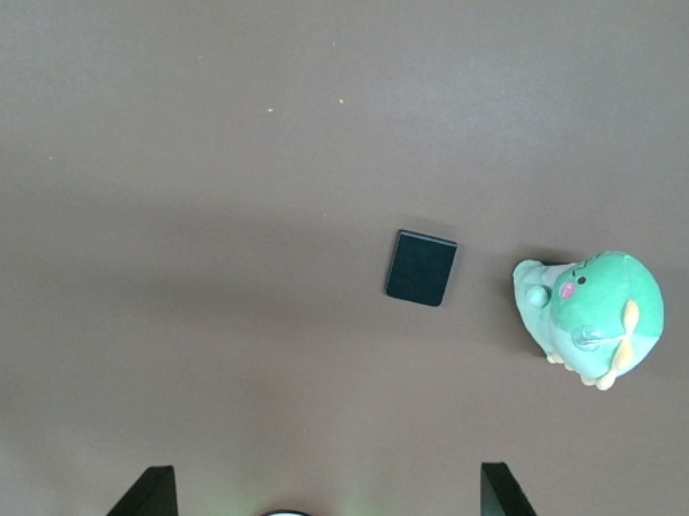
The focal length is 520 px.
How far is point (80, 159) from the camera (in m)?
0.625
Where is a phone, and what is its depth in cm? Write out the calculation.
Location: (420, 268)
Endpoints: (412, 301), (428, 236)
Size in the image = √((428 − 412)² + (301 − 236)²) = 67 px
Real size ≈ 8.3 cm
Distance = focal length × real size ÷ size in the image = 520 × 8.3 ÷ 67 = 64.4 cm
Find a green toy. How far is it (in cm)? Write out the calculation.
Location: (590, 313)
Endpoints: (585, 259), (598, 389)
Size in the image = √((598 − 585)² + (389 − 259)²) = 131 px
Real size ≈ 13.0 cm
Distance = focal length × real size ÷ size in the image = 520 × 13.0 ÷ 131 = 51.6 cm
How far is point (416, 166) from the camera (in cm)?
61.5
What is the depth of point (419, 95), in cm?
59.4
